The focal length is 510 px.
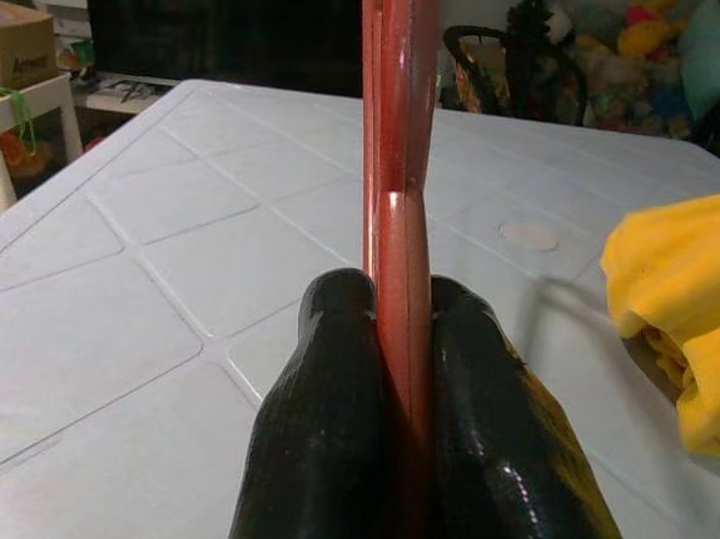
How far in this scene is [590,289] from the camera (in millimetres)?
357

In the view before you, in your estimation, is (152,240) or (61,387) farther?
(152,240)

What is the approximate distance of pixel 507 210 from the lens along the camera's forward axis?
45.9 cm

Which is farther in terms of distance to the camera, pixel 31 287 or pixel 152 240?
pixel 152 240

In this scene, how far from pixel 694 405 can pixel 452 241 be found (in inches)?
7.94

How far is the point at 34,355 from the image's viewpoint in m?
0.24

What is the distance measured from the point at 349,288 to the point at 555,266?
33.0 centimetres

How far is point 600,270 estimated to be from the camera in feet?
1.26

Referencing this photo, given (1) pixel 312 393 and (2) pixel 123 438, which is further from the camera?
(2) pixel 123 438

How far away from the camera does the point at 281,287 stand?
316mm

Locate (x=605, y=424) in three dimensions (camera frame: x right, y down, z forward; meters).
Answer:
(0.120, 0.076, 0.249)

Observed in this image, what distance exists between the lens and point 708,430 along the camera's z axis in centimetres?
22.4

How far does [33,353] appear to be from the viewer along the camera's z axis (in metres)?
0.24

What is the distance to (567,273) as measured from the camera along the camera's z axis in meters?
0.37

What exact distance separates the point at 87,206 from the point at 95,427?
0.21 meters

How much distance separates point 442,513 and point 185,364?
211 mm

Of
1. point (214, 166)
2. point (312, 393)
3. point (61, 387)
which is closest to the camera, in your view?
point (312, 393)

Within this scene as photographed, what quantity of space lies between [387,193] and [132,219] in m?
0.32

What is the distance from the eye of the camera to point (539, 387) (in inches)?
2.61

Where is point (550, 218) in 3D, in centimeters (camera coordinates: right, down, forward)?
(17.1, -4.6, 45.8)

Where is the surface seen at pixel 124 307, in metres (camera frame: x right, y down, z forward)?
(-0.129, 0.021, 0.280)

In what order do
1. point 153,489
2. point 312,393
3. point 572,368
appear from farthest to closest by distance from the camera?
point 572,368
point 153,489
point 312,393

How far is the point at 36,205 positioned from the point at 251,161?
7.25 inches
